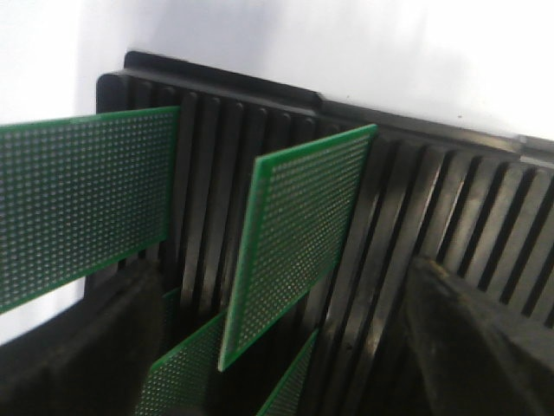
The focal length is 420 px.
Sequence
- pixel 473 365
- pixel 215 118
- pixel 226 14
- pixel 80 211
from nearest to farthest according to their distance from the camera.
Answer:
pixel 473 365 < pixel 80 211 < pixel 215 118 < pixel 226 14

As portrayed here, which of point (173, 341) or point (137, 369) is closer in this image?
point (137, 369)

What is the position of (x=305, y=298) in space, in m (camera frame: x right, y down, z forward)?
(0.012, 0.047, 0.184)

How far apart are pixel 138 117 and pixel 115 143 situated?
0.50 inches

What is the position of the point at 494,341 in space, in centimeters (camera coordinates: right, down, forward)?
(3.8, 2.7, 7.5)

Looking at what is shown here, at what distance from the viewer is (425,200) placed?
0.527ft

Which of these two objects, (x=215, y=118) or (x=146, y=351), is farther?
(x=215, y=118)

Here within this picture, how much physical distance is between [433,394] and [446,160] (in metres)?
0.087

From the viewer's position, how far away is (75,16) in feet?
0.667

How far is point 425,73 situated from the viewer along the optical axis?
0.596 feet

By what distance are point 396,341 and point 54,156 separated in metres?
0.148

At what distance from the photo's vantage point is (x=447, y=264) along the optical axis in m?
0.166

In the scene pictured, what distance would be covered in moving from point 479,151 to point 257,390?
0.143 m

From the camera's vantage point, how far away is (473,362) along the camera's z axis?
8.0cm

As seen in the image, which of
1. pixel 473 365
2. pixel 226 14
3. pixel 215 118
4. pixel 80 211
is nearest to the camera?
pixel 473 365

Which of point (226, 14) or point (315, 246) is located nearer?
point (315, 246)

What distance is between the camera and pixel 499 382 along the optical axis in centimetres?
7.3

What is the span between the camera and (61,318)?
79 mm

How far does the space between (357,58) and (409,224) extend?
0.246ft

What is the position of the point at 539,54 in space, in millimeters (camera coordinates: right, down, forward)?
(106, -54, 172)

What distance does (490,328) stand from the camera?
7.7 cm

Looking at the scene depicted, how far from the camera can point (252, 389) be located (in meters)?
0.199

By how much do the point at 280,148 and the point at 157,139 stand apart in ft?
0.157
